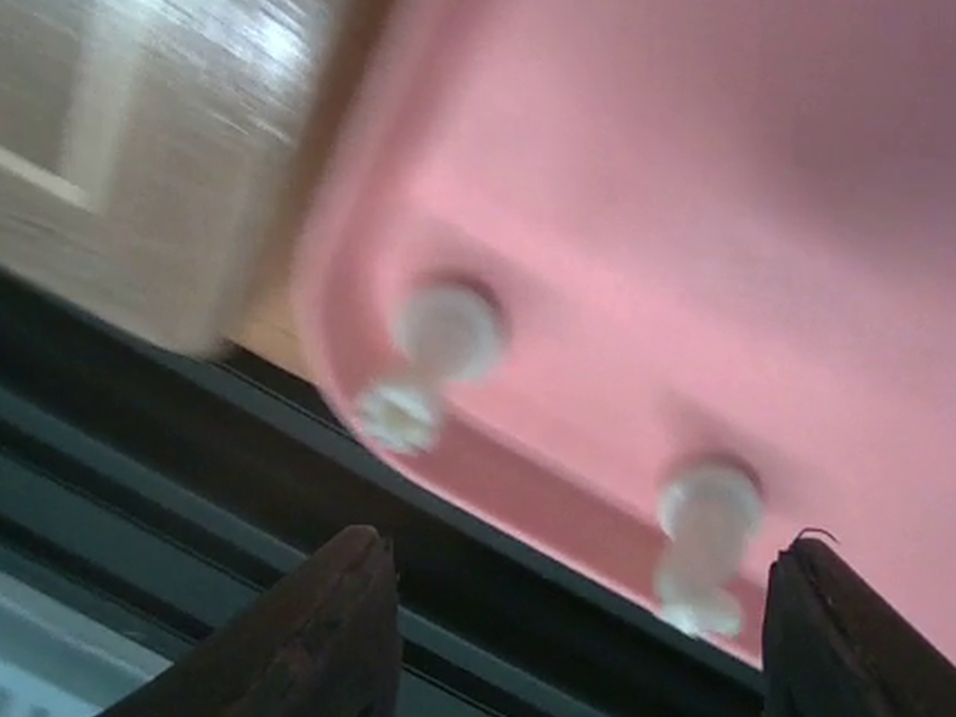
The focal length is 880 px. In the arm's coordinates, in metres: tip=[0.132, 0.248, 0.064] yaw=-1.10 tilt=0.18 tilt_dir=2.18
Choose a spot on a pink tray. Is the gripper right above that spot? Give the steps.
Pink tray: pixel (834, 83)
Where the gripper would land: (648, 336)
Offset right in the image ~ 0.024 m
Offset up in the image ~ 0.043 m
Image right, in the arm's axes = (cos(yaw), sin(yaw)) = (cos(-1.10), sin(-1.10)) = (0.454, -0.891)
Image up, in the arm's axes = (-sin(yaw), cos(yaw)) = (0.891, 0.454)
Move = offset right * image right + offset up * image up = 0.024 * (0.454, -0.891) + 0.043 * (0.891, 0.454) = (0.049, -0.002) m
New position = tip + move = (0.132, 0.248) + (0.049, -0.002) = (0.181, 0.246) m
Distance to move = sqrt(0.049**2 + (-0.002)**2) = 0.049 m
Lined up (within 0.02 m)? 0.049 >= 0.02, so no
